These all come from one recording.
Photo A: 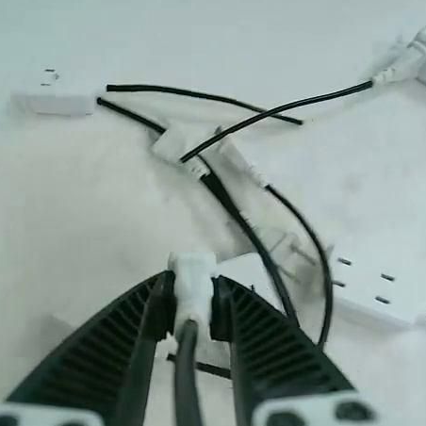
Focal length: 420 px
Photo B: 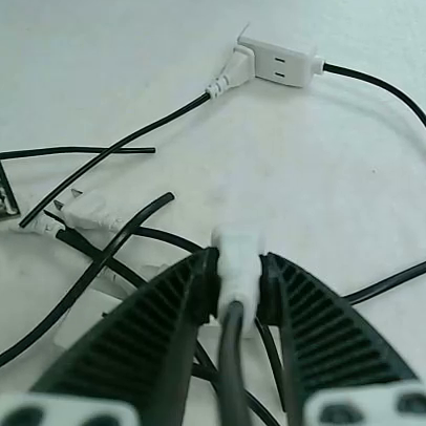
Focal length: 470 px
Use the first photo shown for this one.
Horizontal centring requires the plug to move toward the right.
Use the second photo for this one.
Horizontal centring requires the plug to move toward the left.
